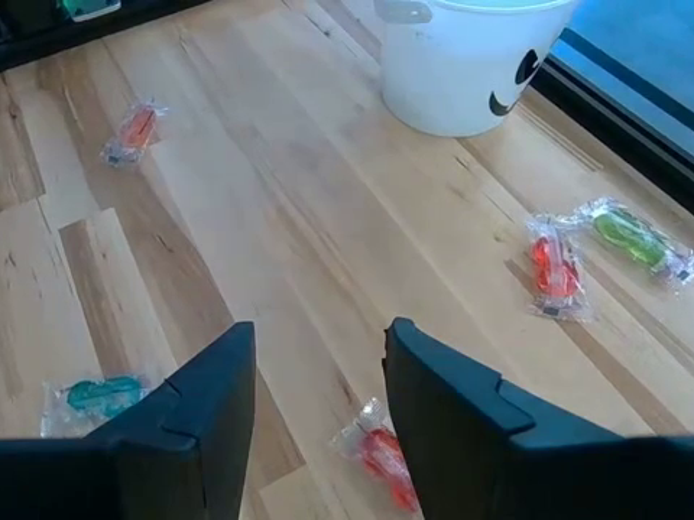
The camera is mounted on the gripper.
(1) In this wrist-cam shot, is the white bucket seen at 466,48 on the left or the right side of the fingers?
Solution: right
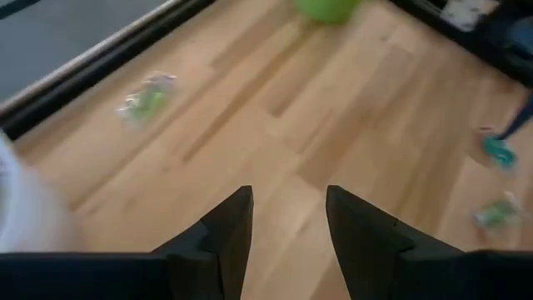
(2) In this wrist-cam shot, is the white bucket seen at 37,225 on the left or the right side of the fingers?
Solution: left
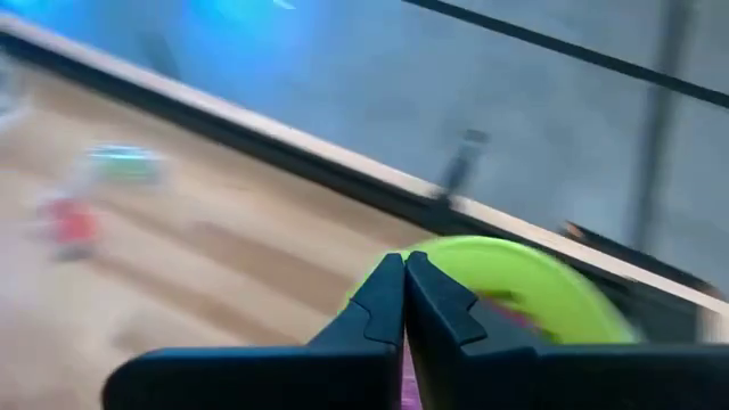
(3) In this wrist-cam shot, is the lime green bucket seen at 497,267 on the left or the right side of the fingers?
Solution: right
